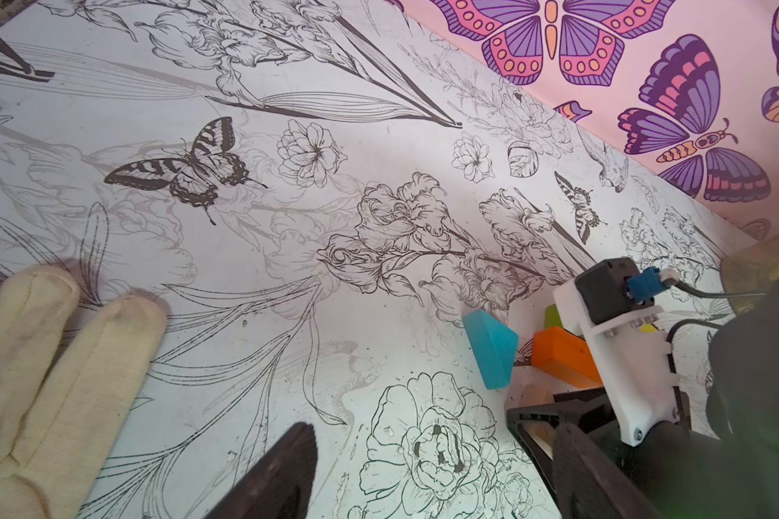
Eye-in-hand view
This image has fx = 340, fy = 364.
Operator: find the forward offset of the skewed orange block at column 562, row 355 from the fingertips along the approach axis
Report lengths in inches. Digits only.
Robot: 6
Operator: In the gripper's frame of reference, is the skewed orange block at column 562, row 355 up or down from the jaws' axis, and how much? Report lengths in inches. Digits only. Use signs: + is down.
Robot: 5
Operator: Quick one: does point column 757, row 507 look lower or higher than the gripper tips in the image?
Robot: lower
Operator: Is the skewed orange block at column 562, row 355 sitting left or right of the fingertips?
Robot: right
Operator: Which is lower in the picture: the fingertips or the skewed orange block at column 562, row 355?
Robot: the fingertips
